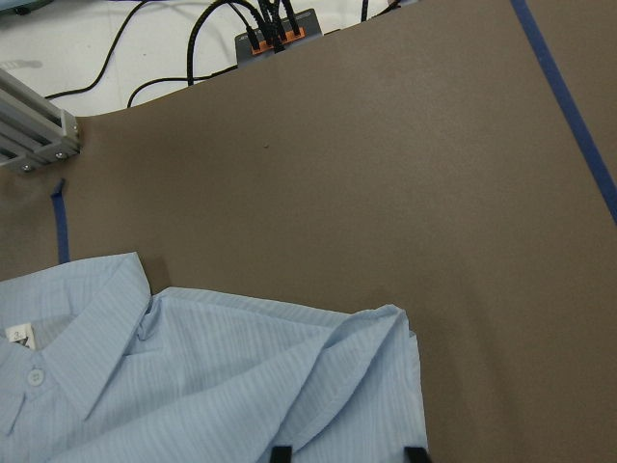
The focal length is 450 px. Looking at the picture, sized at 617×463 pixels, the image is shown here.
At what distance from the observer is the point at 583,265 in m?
0.282

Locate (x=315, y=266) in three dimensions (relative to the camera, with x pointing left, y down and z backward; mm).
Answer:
(-4, 26, -317)

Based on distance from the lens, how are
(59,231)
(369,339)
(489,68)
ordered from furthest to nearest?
(59,231) → (489,68) → (369,339)

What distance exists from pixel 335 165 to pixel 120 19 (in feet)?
1.328

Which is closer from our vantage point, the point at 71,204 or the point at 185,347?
the point at 185,347

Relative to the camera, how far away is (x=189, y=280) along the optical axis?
13.17 inches

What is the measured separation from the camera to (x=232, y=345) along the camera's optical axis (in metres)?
0.313

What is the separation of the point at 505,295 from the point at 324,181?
0.147 metres

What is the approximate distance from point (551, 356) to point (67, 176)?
0.390m

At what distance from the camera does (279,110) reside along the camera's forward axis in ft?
1.171

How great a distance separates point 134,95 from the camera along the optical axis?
0.519 m

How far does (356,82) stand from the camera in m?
0.349

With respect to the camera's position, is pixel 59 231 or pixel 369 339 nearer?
pixel 369 339

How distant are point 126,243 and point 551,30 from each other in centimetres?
36.1

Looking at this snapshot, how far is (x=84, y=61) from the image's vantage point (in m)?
0.554

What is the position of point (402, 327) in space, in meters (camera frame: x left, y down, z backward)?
(-0.054, 0.057, -0.261)

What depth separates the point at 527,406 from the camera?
0.268 meters

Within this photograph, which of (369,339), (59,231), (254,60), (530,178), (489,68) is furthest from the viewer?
(254,60)

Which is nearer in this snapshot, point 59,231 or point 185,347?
point 185,347

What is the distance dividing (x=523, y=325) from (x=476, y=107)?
156 mm

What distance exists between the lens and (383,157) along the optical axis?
32.8 cm

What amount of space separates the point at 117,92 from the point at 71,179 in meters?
0.197

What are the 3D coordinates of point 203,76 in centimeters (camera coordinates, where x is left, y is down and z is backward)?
(11.8, -17.1, -49.8)
